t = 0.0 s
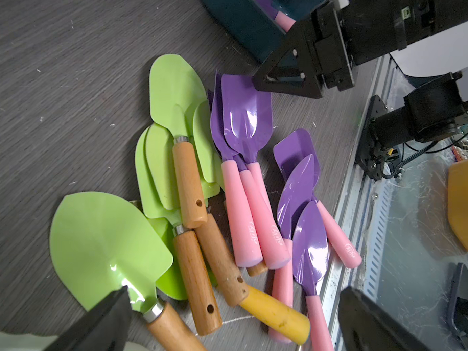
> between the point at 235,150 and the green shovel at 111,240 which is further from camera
Of the two, the point at 235,150 and the green shovel at 111,240, the farther is the point at 235,150.
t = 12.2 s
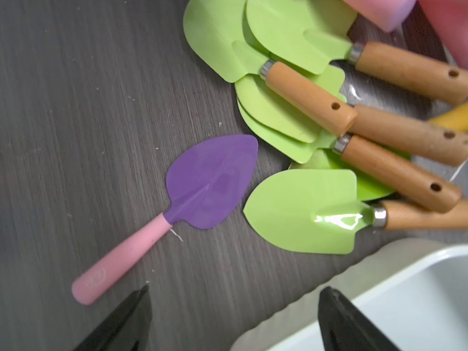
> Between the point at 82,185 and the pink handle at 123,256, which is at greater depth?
Of the point at 82,185 and the pink handle at 123,256, the one with the larger depth is the point at 82,185.
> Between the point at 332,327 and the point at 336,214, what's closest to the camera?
Comparing the point at 332,327 with the point at 336,214, the nearer to the camera is the point at 332,327.
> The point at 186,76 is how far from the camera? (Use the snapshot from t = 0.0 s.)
The point at 186,76 sits 268 millimetres from the camera.
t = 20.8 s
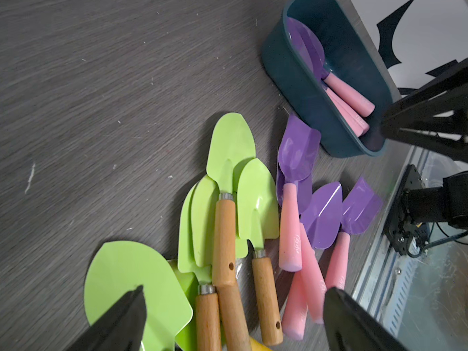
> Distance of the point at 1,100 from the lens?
Judging by eye, the point at 1,100 is 176 millimetres from the camera.
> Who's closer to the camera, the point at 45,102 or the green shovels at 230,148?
From the camera's viewpoint, the closer of the point at 45,102 and the green shovels at 230,148 is the point at 45,102.
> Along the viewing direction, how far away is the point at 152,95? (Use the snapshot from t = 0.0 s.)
Judging by eye, the point at 152,95 is 228 millimetres from the camera.
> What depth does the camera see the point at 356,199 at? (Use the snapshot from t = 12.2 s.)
The camera sees the point at 356,199 at a depth of 182 millimetres.
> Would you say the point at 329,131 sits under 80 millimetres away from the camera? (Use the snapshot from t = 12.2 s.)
no
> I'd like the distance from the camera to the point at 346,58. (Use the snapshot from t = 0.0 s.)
The distance between the camera and the point at 346,58 comes out to 189 millimetres.
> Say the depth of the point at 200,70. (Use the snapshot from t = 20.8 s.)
Relative to the camera, the point at 200,70 sits at a depth of 278 millimetres.
